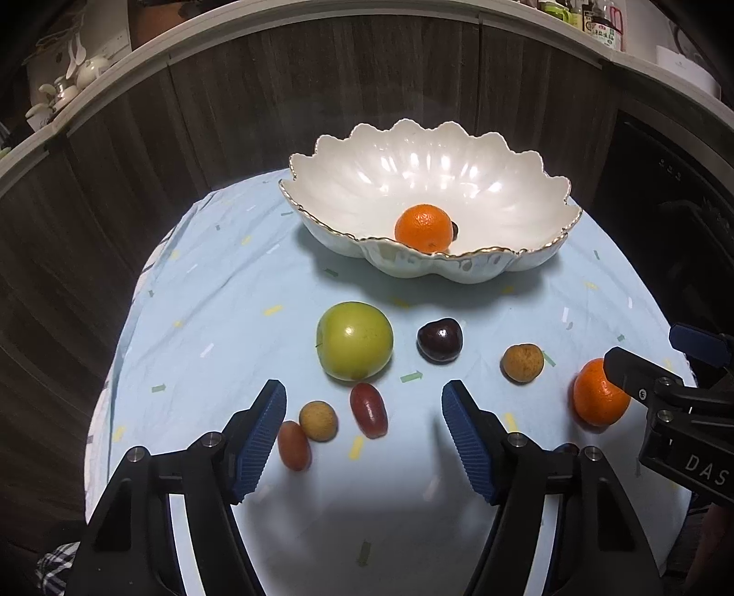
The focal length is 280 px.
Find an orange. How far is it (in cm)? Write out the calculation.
Location: (424, 228)
Edges: (400, 216), (452, 240)
Apparent size = sqrt((452 - 400)^2 + (240 - 216)^2) = 57 px
Actual size ≈ 4.5 cm
Distance from the camera = focal length * actual size / apparent size = 280 * 4.5 / 57 = 22.1 cm
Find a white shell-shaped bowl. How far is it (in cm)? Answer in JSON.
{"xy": [513, 216], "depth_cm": 26.6}
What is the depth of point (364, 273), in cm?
23.8
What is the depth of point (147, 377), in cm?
17.9
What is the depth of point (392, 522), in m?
0.120
